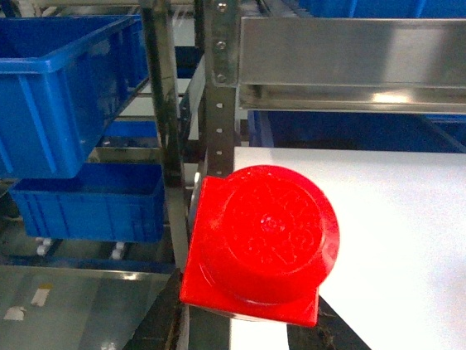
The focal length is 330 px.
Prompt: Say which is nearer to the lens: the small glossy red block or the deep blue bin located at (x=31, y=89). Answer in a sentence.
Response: It's the small glossy red block.

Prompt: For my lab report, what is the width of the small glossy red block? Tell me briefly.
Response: About 0.031 meters.

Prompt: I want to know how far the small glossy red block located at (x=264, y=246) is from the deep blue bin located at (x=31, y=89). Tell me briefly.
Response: About 0.437 meters, straight-line.

